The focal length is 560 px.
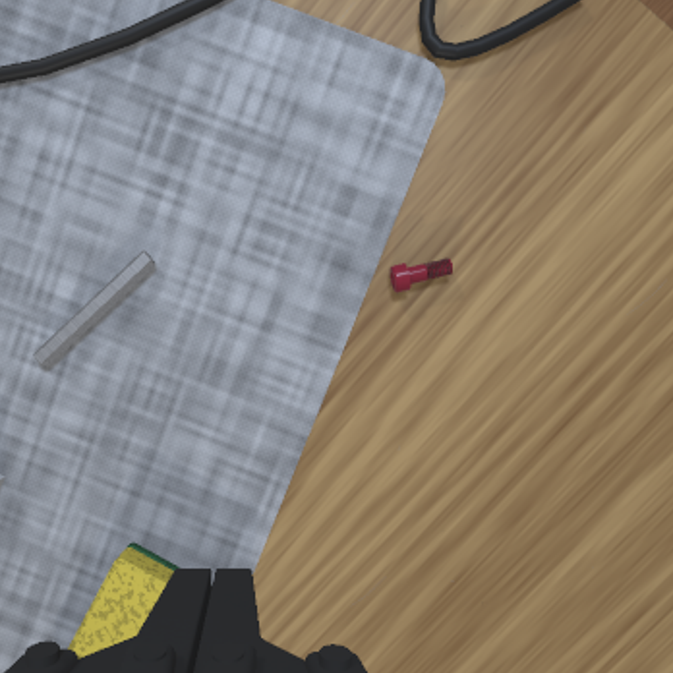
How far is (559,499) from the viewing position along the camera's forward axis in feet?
0.914

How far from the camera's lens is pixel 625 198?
28.4 centimetres

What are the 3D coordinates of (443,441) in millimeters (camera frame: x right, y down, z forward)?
(50, 52, 275)

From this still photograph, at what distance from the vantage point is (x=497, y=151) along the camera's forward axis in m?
0.281

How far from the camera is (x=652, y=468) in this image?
0.282 m

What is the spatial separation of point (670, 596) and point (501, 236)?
0.190 metres

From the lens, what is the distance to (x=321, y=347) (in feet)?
0.891

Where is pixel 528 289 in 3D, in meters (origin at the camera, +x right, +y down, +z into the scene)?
(0.087, -0.020, 0.280)

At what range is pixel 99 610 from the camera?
235 millimetres

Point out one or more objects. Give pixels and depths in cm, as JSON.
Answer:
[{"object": "bolt", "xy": [418, 273], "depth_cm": 26.6}]

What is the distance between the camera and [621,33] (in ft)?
0.939

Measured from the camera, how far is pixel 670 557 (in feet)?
0.924
